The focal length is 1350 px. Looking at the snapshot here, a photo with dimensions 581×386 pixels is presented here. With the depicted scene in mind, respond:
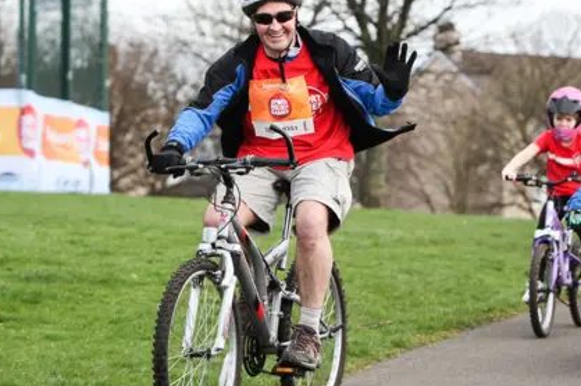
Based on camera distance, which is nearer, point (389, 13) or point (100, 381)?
point (100, 381)

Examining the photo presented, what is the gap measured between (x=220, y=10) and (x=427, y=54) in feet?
17.5

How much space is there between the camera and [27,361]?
6911 mm

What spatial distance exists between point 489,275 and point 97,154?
57.0ft

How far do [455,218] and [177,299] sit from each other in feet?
63.1

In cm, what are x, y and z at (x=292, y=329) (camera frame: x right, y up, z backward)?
(1, -59, -584)

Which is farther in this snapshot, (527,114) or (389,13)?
(527,114)

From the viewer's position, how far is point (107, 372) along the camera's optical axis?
266 inches

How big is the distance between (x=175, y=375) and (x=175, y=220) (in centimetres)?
1347

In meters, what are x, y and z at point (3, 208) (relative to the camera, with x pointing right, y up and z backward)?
(-3.85, -0.21, -18.12)

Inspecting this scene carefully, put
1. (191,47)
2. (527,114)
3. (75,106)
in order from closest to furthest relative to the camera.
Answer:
(75,106) < (191,47) < (527,114)

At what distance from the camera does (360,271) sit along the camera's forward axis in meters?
12.6

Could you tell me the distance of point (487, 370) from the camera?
7.61 metres

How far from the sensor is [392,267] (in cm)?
1325

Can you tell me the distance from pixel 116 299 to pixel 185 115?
4.18 metres

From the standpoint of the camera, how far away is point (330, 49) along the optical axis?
583 cm

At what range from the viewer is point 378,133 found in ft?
19.7

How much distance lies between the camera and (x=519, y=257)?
620 inches

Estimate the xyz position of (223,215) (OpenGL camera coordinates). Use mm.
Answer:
(-271, -92, -5441)

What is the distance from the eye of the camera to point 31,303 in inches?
364

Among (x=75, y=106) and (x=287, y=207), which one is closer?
(x=287, y=207)

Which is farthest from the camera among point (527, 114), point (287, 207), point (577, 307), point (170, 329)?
point (527, 114)

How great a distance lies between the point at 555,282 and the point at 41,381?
4386 mm
